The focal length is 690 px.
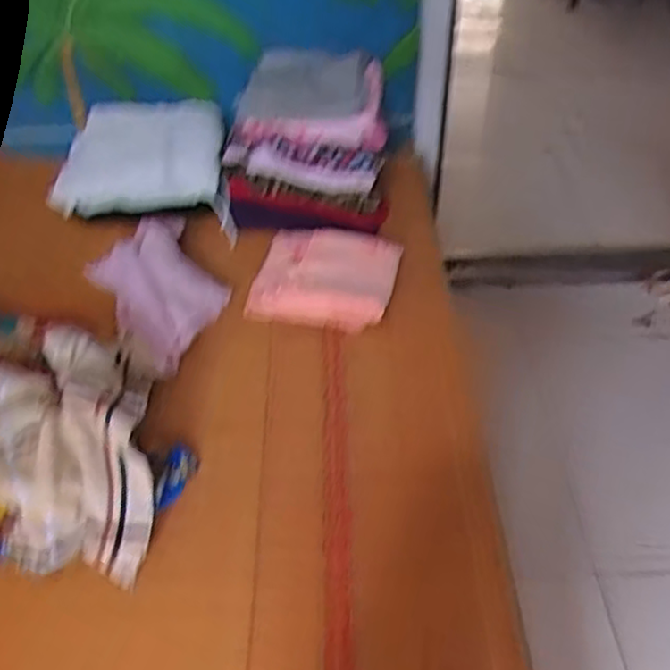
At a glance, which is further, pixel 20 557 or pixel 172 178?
pixel 172 178

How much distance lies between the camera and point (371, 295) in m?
0.922

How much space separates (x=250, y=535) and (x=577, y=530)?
83.0 centimetres

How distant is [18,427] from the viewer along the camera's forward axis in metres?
0.690

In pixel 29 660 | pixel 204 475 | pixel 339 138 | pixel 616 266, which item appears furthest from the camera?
pixel 616 266

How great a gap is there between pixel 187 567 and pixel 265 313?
36.4 cm

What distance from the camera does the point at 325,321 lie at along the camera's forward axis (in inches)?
36.27

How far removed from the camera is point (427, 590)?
28.08 inches

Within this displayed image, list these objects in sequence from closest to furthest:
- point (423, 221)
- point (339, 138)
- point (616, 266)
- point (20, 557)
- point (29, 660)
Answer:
point (29, 660), point (20, 557), point (339, 138), point (423, 221), point (616, 266)

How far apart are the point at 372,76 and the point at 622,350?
1022 millimetres

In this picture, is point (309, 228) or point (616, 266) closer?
point (309, 228)

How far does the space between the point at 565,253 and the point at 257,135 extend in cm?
111.9

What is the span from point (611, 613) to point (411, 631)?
71.4 centimetres

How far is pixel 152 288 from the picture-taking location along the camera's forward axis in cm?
93.5

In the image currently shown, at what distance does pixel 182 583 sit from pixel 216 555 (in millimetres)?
41

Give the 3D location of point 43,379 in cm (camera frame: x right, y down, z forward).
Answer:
(-32.3, 4.9, 76.7)

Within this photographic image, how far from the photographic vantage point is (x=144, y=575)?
2.228 feet

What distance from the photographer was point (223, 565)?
67.4cm

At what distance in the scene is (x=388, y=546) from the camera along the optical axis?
722 mm

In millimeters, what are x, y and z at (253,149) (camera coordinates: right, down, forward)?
(-120, -273, 1020)

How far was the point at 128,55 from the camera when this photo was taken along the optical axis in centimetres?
106.2

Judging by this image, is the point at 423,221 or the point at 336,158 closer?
the point at 336,158

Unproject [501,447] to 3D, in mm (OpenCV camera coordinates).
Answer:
(331, 223, 1377)
